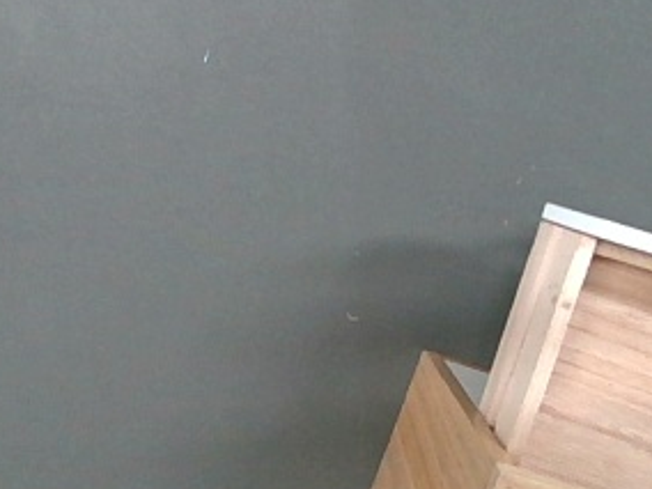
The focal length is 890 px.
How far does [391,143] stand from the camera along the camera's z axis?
23.89 inches

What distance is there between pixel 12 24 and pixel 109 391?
26.1cm

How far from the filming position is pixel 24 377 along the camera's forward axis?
61.6 cm

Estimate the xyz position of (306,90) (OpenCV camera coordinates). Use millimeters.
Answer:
(-14, -103, 597)

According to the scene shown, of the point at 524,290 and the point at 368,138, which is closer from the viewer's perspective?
the point at 524,290

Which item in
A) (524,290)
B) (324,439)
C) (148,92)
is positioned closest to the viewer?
(524,290)

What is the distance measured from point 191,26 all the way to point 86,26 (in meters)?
0.070

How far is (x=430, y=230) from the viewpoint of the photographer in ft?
2.028

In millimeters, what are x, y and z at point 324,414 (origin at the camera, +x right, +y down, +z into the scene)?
(-2, 120, 634)

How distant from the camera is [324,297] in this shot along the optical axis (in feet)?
2.036

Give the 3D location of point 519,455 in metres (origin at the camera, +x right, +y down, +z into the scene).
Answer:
(0.098, 0.108, 0.464)

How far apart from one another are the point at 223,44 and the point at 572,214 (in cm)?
25.5

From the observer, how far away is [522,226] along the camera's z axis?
2.039 feet

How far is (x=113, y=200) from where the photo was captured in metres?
0.600

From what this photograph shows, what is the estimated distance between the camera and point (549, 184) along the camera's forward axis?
0.618 meters

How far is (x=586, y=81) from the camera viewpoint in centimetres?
60.9

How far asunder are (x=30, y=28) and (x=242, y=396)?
0.953 feet

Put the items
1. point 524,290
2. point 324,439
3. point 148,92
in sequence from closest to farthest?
point 524,290, point 148,92, point 324,439

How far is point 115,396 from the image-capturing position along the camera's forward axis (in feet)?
2.042

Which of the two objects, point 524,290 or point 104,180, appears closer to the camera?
point 524,290

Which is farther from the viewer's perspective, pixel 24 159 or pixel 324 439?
pixel 324 439

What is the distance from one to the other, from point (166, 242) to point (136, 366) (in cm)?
9.2

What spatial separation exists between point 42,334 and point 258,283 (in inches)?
6.16
